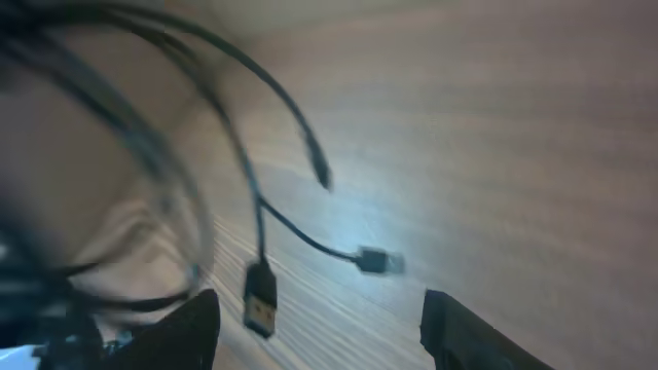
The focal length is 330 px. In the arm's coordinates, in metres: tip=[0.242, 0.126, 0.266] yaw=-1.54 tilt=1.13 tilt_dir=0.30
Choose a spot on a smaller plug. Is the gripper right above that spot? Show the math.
Smaller plug: pixel (375, 260)
Where the gripper would land: below the image
Error right in the image ~ -0.085 m
Error up in the image ~ 0.137 m
Image right, in the arm's axes = (cos(yaw), sin(yaw)) = (cos(-1.54), sin(-1.54)) = (0.031, -1.000)
Image up, in the arm's axes = (-sin(yaw), cos(yaw)) = (1.000, 0.031)
Move = error right * image right + error up * image up = -0.085 * (0.031, -1.000) + 0.137 * (1.000, 0.031) = (0.134, 0.089) m
New position = tip + move = (0.242, 0.126) + (0.134, 0.089) = (0.376, 0.215) m
Length of the move = sqrt(0.134**2 + 0.089**2) = 0.161 m
Lined up (within 0.02 m)? 0.161 >= 0.02, so no
